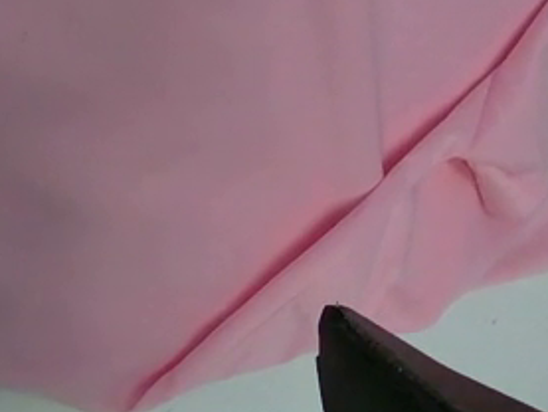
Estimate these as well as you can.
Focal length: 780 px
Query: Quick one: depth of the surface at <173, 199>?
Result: 29.1 cm
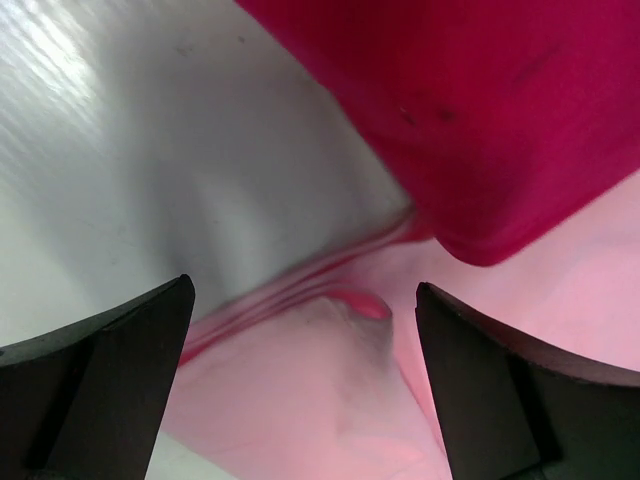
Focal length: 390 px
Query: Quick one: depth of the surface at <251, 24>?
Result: 10.8 cm
